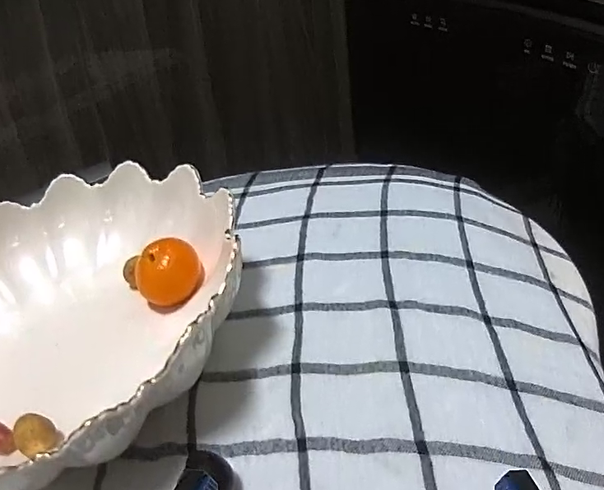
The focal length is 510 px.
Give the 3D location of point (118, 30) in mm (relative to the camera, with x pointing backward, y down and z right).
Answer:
(-645, -314, -261)

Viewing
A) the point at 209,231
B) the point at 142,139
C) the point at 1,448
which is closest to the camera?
the point at 1,448

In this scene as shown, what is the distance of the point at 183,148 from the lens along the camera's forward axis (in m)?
0.78

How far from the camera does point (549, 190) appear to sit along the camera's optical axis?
51.8cm

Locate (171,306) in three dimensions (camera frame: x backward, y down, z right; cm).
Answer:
(-33.5, 3.9, -8.9)

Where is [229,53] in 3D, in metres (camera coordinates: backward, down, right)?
(-0.742, -0.298, -0.115)

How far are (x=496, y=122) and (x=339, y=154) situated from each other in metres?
0.39

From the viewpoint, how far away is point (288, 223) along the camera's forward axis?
411 mm

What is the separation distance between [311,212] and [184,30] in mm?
441

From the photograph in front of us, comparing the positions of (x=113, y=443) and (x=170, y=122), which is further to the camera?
(x=170, y=122)

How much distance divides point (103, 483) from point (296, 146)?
0.72 m

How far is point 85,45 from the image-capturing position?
0.63 metres

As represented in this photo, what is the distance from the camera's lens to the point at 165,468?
239mm

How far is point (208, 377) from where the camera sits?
28.9 centimetres

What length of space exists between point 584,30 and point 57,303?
515 millimetres

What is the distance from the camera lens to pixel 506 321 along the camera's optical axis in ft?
0.94

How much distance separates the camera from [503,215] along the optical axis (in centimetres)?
38.4

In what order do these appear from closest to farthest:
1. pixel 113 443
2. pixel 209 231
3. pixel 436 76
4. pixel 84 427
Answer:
pixel 84 427
pixel 113 443
pixel 209 231
pixel 436 76

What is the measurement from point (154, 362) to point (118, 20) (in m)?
0.55

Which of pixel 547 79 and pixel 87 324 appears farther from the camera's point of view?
pixel 547 79

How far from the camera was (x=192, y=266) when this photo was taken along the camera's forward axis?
12.85 inches

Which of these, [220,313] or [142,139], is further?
[142,139]

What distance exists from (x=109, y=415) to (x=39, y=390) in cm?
13.8
